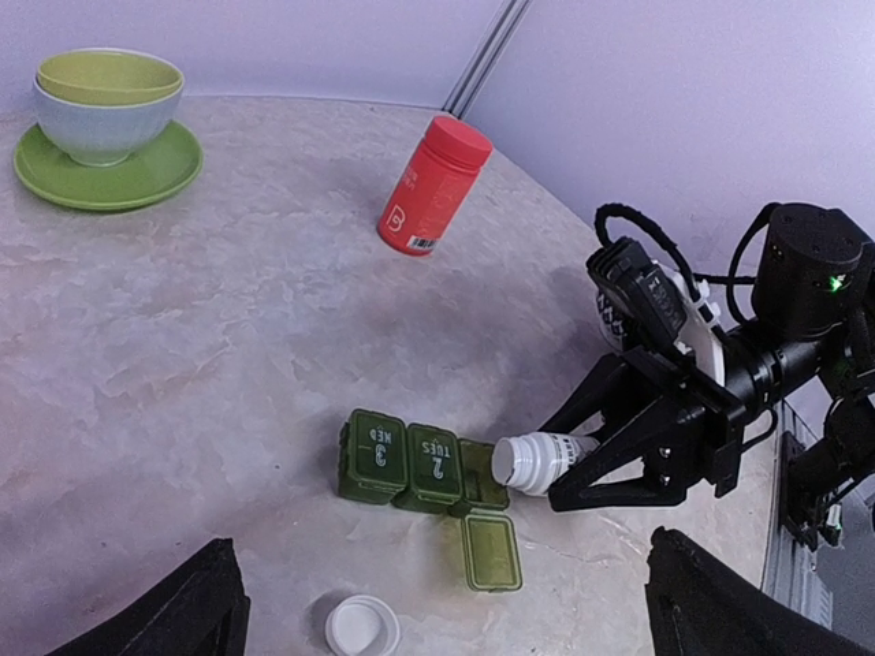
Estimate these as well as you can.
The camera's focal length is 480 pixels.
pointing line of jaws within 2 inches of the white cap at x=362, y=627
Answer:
no
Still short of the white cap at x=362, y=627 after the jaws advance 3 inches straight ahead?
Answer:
no
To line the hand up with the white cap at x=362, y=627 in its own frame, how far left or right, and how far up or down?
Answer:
1.3 inches to the left, 4.0 inches down
